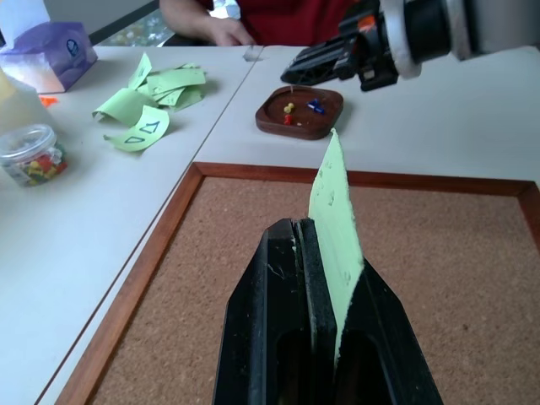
1. What distance is the spot at (254, 116) from the camera at?
41.6 cm
2. What distance is the green note at (337, 202) from the camera at?
7.3 cm
3. What distance is the tray at (270, 117) from the camera at?
38.0 cm
4. What distance is the spot at (164, 230) from the camera at?
26.6 cm
5. What distance is the spot at (61, 122) from the camera at?
46.3 cm
6. What distance is the spot at (101, 181) from the camera at?
35.0 cm
7. Length of the straight line joining the tray at (270, 117) and the green note at (337, 202)?
32.3 cm
